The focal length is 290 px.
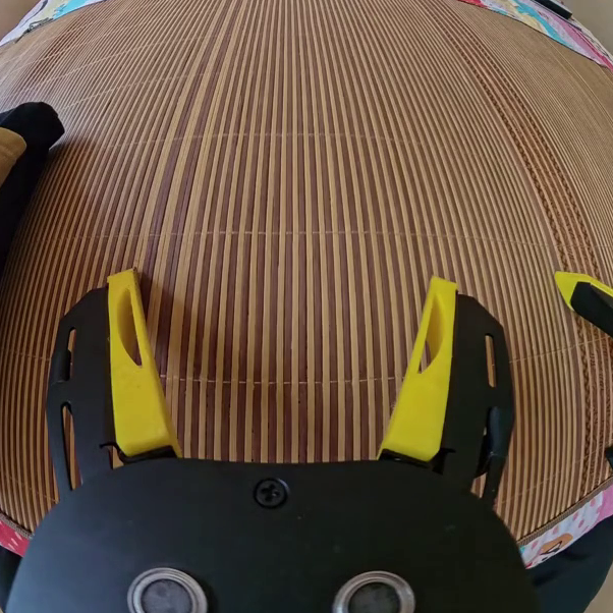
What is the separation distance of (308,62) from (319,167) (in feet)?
0.40

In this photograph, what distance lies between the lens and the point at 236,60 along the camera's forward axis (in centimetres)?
18.0

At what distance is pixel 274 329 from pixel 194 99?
0.18 m

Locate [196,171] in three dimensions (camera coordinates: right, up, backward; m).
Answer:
(-0.065, 0.080, -0.150)

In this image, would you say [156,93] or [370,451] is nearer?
[370,451]

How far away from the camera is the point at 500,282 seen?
0.478 ft

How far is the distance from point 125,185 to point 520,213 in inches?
10.29

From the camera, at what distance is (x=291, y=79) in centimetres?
17.5

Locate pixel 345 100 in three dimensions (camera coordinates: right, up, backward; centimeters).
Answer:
(3.1, 14.7, -17.2)

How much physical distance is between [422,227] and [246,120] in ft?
0.43

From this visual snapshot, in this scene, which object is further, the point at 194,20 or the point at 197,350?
the point at 194,20

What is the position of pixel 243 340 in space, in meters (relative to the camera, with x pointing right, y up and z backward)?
(-0.028, -0.016, -0.130)

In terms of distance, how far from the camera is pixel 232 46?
0.19 meters

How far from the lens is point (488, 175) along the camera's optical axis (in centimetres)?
16.4

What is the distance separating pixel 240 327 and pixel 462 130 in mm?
210

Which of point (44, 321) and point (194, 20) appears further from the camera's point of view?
point (194, 20)

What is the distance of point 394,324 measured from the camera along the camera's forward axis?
13.6 cm

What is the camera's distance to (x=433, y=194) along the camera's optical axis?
15.6cm

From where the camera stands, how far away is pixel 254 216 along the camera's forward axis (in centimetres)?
14.5

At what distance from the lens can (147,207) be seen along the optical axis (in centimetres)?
14.3

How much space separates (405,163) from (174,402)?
0.19m
